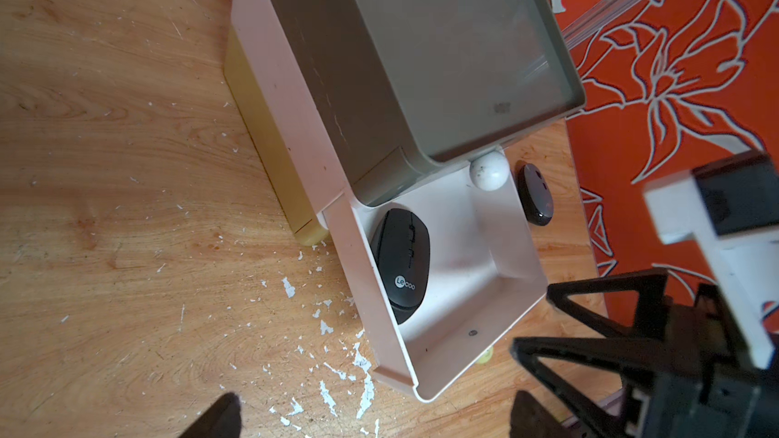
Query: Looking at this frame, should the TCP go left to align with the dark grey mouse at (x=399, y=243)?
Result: no
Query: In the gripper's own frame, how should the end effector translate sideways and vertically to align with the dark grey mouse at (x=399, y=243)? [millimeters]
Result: right by 22 millimeters; down by 41 millimeters
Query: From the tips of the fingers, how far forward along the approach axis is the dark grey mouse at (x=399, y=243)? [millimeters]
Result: 176 millimeters
